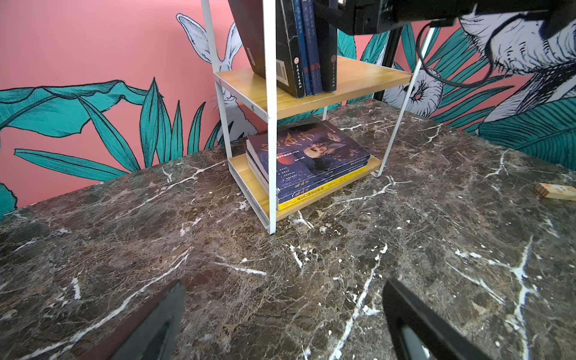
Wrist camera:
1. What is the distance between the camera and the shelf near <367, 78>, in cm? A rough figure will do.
approx. 33 cm
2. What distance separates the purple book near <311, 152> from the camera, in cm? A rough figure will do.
approx. 40 cm
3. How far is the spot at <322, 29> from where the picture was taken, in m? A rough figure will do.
approx. 0.23 m
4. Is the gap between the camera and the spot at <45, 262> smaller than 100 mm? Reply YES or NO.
NO
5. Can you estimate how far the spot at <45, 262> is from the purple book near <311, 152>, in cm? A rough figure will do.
approx. 47 cm
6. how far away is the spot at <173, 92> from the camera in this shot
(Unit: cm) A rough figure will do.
approx. 47 cm
